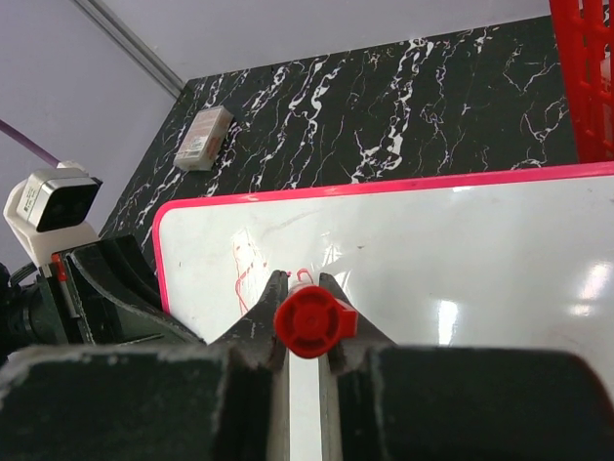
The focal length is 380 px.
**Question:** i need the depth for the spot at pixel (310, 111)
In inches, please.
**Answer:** 22.1 inches

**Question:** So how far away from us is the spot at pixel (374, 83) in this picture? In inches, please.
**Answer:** 20.5 inches

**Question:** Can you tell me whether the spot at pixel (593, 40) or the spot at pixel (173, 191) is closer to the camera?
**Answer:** the spot at pixel (593, 40)

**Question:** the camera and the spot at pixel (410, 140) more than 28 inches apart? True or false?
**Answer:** false

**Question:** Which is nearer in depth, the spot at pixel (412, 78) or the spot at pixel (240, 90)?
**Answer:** the spot at pixel (412, 78)

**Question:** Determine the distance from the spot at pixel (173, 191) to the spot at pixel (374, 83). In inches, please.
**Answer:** 14.4 inches

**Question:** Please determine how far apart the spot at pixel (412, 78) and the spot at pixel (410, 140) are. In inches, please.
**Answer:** 4.0 inches

